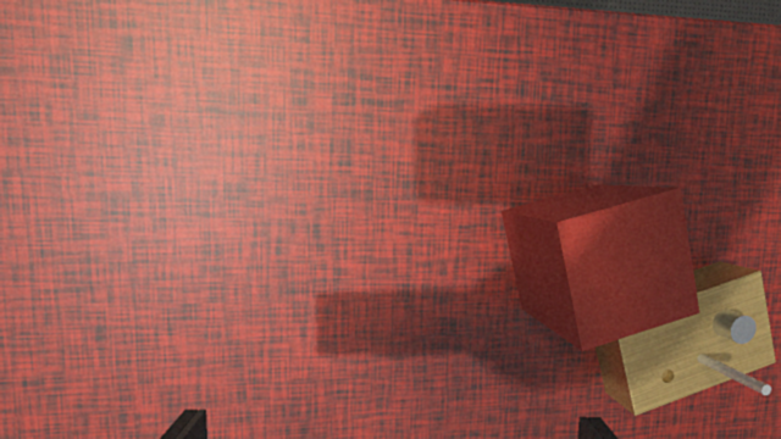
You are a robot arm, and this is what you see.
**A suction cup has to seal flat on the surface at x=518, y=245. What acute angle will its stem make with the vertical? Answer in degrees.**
90 deg.

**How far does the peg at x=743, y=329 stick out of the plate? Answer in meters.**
0.009 metres.

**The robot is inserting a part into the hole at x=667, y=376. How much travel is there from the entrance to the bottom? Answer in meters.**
0.004 metres.

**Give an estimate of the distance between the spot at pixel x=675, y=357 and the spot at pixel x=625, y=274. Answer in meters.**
0.073 metres.

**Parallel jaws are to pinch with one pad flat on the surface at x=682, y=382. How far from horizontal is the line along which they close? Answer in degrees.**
90 deg.

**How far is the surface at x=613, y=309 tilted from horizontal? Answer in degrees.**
0 deg.

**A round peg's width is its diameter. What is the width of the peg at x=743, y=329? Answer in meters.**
0.013 metres.

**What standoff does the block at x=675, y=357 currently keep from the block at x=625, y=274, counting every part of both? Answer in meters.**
0.008 metres.

